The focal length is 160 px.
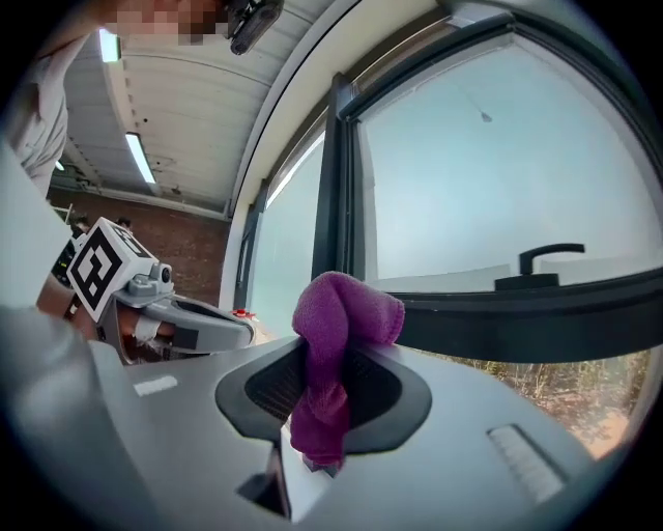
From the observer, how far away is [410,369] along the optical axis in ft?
0.178

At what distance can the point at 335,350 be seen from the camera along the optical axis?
3.31 inches

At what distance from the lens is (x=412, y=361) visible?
59mm

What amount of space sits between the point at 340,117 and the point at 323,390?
3.000 ft

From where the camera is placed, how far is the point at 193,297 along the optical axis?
254.6 centimetres

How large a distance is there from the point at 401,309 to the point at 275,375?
3.31 inches

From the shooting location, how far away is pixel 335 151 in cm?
53.8

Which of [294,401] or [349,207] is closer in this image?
[294,401]

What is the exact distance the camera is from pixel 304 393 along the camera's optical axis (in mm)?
88

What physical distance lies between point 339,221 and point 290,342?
42.7 cm

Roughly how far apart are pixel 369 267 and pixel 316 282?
0.353 meters

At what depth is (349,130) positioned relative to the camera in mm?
559

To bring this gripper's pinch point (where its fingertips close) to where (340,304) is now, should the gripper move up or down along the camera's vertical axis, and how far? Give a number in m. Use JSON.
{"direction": "up", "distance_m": 0.028}

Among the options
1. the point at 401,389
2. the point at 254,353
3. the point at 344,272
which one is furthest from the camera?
the point at 344,272

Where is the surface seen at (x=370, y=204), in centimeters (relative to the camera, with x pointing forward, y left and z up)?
(46.3, -12.8, 17.5)

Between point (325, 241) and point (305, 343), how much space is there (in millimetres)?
387

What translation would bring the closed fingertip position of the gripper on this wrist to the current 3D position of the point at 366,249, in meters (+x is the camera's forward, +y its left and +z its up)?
(0.337, -0.114, 0.087)

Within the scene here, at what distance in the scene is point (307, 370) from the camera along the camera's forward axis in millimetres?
87

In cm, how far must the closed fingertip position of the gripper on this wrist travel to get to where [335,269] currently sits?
34.1

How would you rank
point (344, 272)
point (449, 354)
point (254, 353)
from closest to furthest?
1. point (254, 353)
2. point (449, 354)
3. point (344, 272)

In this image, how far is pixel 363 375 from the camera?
7.3cm

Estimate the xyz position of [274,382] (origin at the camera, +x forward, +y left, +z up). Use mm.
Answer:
(63, 27, -59)

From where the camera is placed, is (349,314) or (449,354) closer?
(349,314)

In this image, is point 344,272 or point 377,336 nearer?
point 377,336

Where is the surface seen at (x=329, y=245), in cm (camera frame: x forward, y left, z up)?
(45.4, -0.2, 4.7)

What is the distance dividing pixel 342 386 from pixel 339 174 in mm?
585

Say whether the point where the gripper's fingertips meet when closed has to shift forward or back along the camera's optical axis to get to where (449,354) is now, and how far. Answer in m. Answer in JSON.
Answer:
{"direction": "forward", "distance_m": 0.103}
